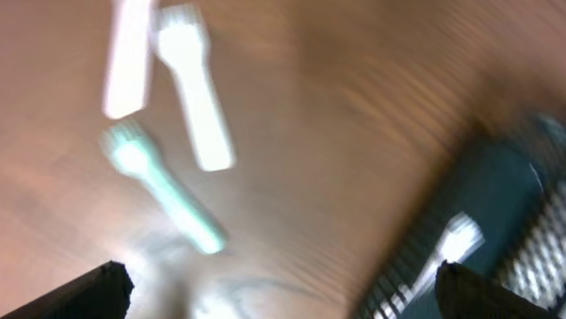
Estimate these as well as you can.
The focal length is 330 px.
Quick one: depth of the surface at column 381, row 203 in inches? 13.3 in
Find the distance between the surface at column 455, row 36 and the camera. (in inches) 12.9 in
What's the spatial distance between the surface at column 387, row 276 and the surface at column 183, row 73 in inches? 11.2 in
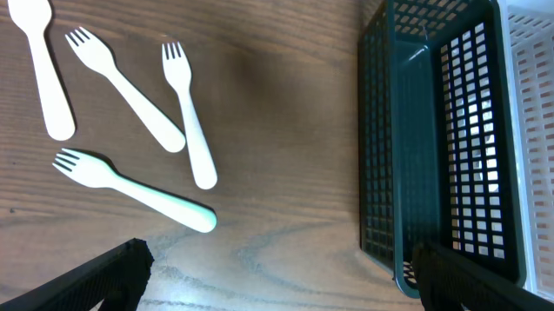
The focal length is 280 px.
Quick one: depth of the surface at column 289, row 193 in inches? 11.7 in
Find the distance between the surface at column 245, row 89 and the camera. (in inches) 12.1 in
What's the spatial distance between the surface at column 56, row 186 and the surface at column 370, row 128 in inches? 12.0 in
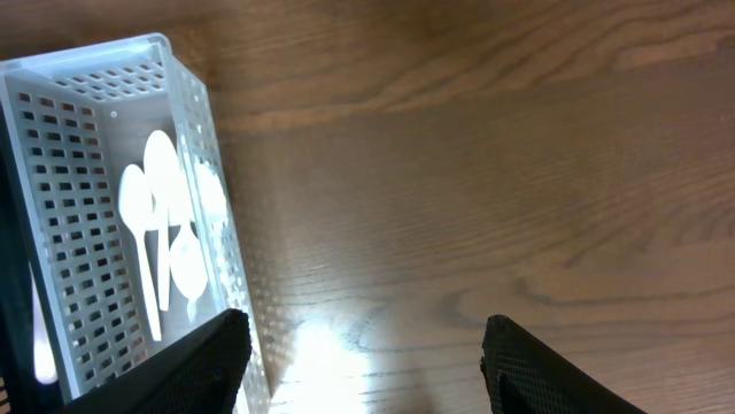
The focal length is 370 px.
Quick one: depth of the surface at column 120, row 289 in inches? 13.2 in
Find the distance between the surface at column 164, row 161 and the camera. (in inches) 13.4 in
What's the spatial distance between the surface at column 210, row 54 and the surface at column 705, row 378 in inches? 22.8 in
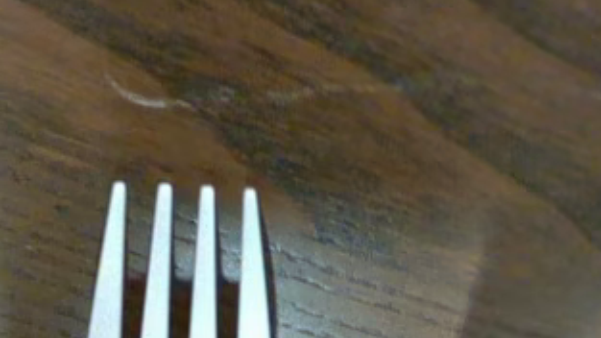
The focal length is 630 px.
Quick one: depth of the surface at column 18, row 87 in inches? 2.7 in
Find the distance between the surface at column 479, row 217 and the camera. (in inches) 3.2 in
What's the spatial distance between the surface at column 463, row 91 and the surface at column 18, row 87 in inches? 2.0 in
